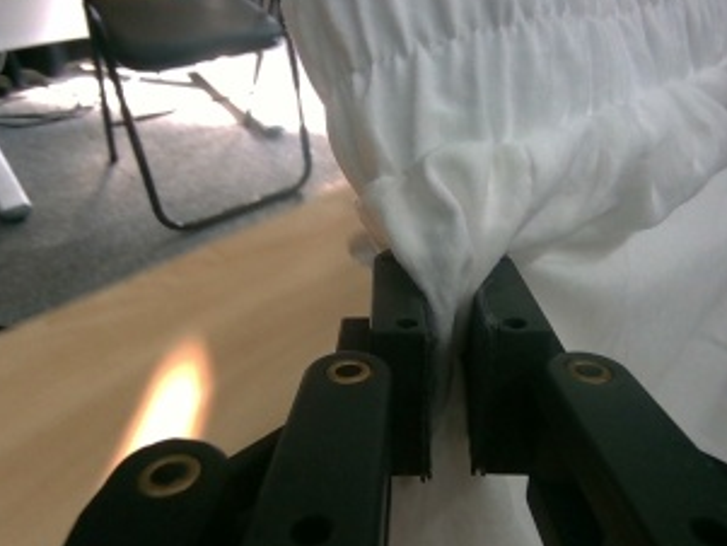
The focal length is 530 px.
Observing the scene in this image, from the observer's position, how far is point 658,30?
0.152 m

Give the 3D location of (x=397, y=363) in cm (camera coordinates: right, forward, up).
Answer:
(0.5, 8.0, -1.4)

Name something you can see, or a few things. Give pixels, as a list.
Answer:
- band [554, 129]

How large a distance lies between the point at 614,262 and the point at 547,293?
0.022 m

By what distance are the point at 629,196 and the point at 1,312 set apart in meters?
1.366

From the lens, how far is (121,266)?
1292 mm

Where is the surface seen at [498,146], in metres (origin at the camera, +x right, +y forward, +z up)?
(0.029, 0.111, 0.027)

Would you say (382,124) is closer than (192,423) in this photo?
Yes

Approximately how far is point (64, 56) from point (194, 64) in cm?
95.1

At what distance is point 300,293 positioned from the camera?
40.1 cm

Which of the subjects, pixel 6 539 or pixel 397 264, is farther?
pixel 6 539

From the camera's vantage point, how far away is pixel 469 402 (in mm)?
86

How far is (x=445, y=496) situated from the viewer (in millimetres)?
85

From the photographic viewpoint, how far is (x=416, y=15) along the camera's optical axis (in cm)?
10.3

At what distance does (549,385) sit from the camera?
0.068 metres

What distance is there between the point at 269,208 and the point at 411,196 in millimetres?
1408

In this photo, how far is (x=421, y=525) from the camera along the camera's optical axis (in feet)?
0.276

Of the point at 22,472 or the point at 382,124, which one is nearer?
the point at 382,124
